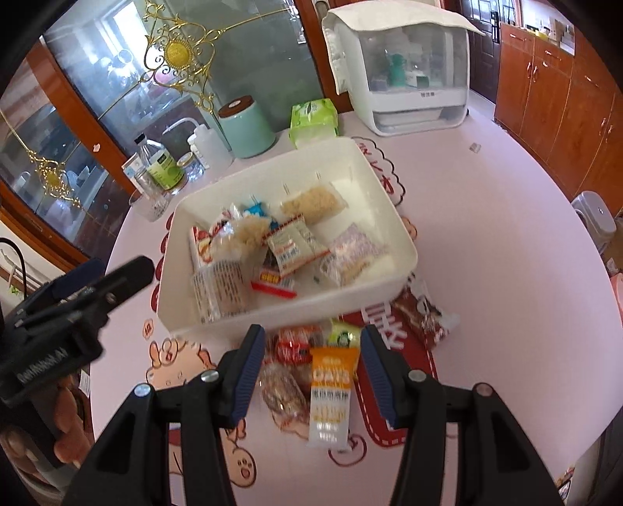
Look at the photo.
Measure how far pixel (348, 347) and pixel (169, 355) are from each other. In cm, please. No need to be exact. Tell me briefly. I get 29 centimetres.
Compute the norm of the vector from pixel (347, 297) to pixel (493, 376). In cm, please. No need to be exact. Tell me briefly. Around 21 centimetres, point to point.
what is distance of pixel (347, 297) to the camera
In cm, please. No need to be exact. Tell me briefly. I'd say 23 centimetres.
Distance between pixel (455, 112) and pixel (432, 332) please
In cm, please. No need to be exact. Tell me briefly. Best guess: 47 centimetres.
What is the depth value of pixel (455, 112), in cm? No need to be exact. Tell me briefly. Looks like 37 centimetres.
what is distance of pixel (432, 332) to the camera
In cm, please. No need to be exact. Tell me briefly. Roughly 23 centimetres from the viewpoint.
From the camera, how far is pixel (348, 347), in cm? No need to be exact. Tell me briefly. Somewhere near 24 centimetres.
How much distance separates the camera from pixel (169, 355), in cm? No need to be exact. Tell me briefly. Estimated at 32 centimetres.
